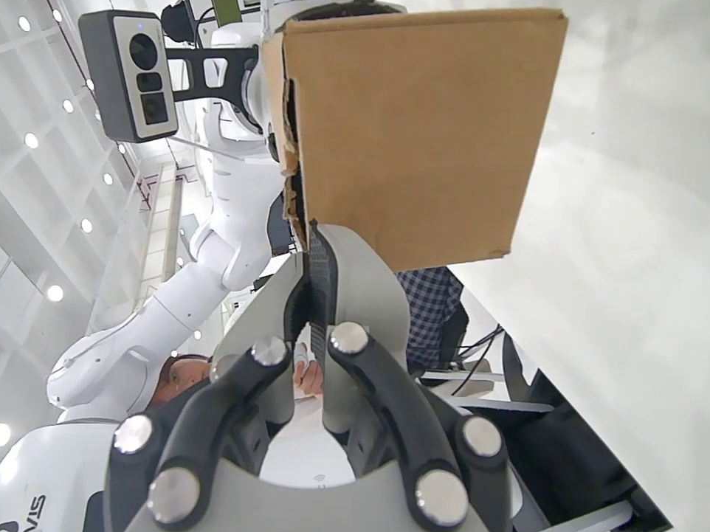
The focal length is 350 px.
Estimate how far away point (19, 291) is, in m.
4.07
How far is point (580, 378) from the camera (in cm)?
28.4
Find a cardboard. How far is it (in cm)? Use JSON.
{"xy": [409, 122], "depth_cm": 10.7}
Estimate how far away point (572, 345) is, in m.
0.28
